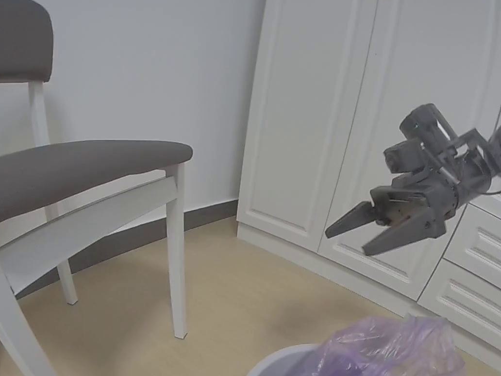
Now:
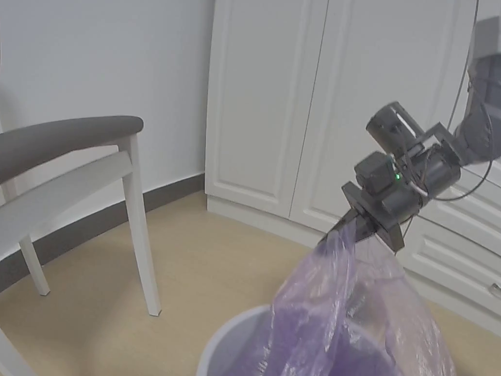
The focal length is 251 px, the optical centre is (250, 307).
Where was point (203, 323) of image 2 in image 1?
[227, 351]
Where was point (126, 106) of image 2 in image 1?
[169, 129]
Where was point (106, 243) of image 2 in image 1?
[136, 260]
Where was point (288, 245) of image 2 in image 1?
[315, 279]
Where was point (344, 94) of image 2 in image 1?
[381, 135]
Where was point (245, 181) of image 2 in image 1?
[278, 213]
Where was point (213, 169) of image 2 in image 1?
[246, 198]
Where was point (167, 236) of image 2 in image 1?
[197, 259]
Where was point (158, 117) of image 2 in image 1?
[200, 143]
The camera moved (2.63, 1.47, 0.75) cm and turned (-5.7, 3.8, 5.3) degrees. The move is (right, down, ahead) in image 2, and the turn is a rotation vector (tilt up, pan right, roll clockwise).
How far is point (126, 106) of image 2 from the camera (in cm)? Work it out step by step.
Match in image 1: (169, 129)
Lens distortion: too large to triangulate
Depth by eye: about 69.7 cm
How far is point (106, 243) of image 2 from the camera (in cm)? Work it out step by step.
Match in image 1: (136, 260)
Lens distortion: too large to triangulate
Depth by eye: about 82.9 cm
